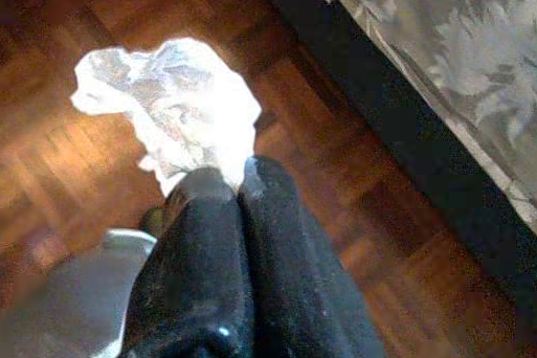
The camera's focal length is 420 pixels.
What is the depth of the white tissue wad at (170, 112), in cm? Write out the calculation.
True size: about 3.0 cm
Edges: (142, 141), (222, 60)
Apparent size = sqrt((222 - 142)^2 + (141 - 60)^2) = 114 px
Distance from the camera = focal length * true size / apparent size = 420 * 3.0 / 114 = 11.1 cm
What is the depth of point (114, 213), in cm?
60.9
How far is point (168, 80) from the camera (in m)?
0.110
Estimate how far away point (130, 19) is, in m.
0.642
